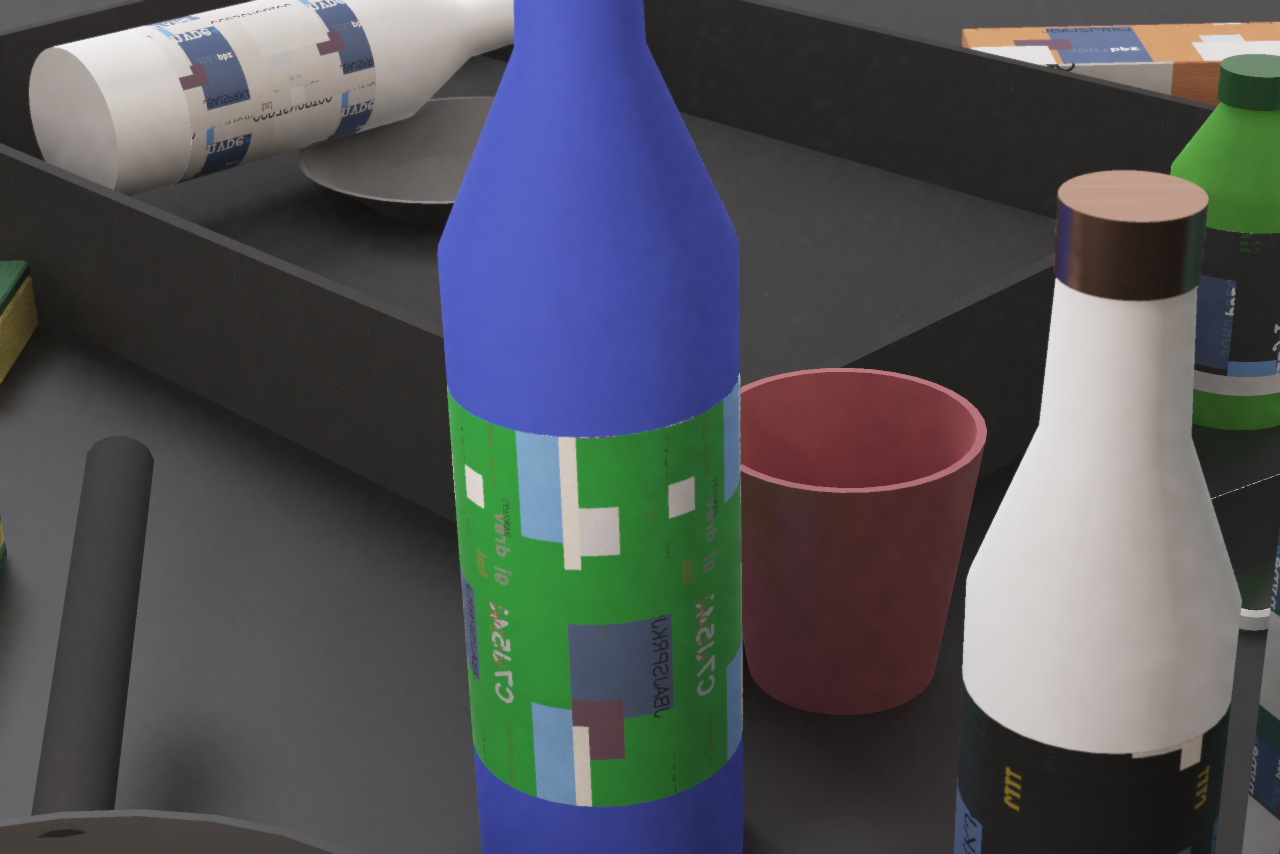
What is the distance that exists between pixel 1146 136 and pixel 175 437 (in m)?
0.460

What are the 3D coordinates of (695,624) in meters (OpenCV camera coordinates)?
(0.014, 0.051, 0.569)

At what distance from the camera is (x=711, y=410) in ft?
1.797

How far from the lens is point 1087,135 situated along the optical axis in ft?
3.385

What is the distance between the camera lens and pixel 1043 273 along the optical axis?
818 millimetres

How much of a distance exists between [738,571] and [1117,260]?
178 mm

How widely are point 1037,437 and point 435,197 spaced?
66.9 centimetres

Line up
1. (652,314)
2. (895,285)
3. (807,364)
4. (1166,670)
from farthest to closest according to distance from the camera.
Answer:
(895,285), (807,364), (652,314), (1166,670)

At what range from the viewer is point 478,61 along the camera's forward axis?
52.11 inches

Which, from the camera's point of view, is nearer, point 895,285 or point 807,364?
point 807,364

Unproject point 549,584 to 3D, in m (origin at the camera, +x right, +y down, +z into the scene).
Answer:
(-0.023, 0.040, 0.555)

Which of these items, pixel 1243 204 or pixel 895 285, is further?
pixel 895 285

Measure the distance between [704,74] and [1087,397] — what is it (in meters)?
0.775

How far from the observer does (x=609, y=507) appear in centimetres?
54.3

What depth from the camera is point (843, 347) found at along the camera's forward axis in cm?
93.4

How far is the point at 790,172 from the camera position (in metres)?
1.132

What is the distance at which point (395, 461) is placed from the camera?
2.708 feet
